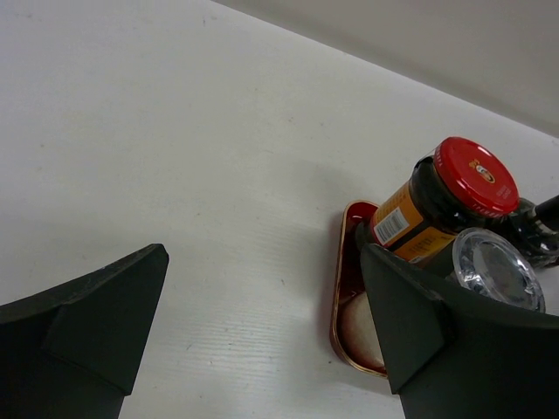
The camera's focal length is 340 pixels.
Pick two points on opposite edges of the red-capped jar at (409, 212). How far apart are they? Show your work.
Actual size: about 12.6 cm
Opposite edges: (357, 241), (500, 163)
Apparent size = sqrt((500 - 357)^2 + (241 - 163)^2) = 163 px
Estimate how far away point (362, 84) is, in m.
0.518
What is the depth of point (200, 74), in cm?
39.9
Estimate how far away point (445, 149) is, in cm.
23.2
